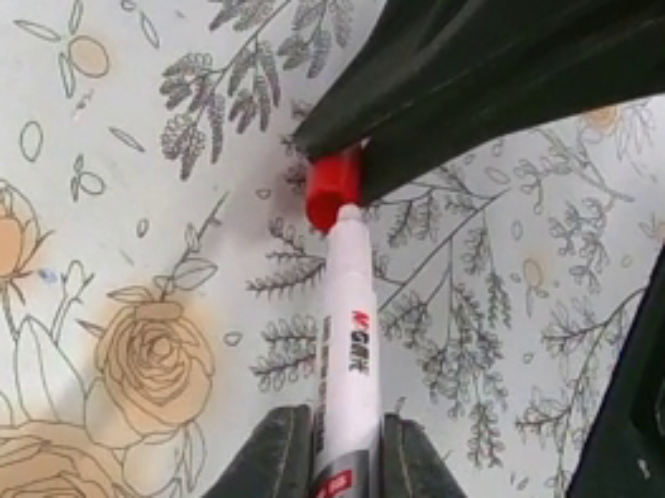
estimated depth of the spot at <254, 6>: 25 centimeters.
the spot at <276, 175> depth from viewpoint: 23 centimeters.
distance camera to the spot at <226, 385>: 21 centimeters.
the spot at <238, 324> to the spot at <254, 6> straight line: 8 centimeters.
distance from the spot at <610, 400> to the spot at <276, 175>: 14 centimeters.
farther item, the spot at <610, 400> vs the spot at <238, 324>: The spot at <610, 400>.
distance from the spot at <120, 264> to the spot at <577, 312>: 16 centimeters.
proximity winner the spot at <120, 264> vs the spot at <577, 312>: The spot at <120, 264>.
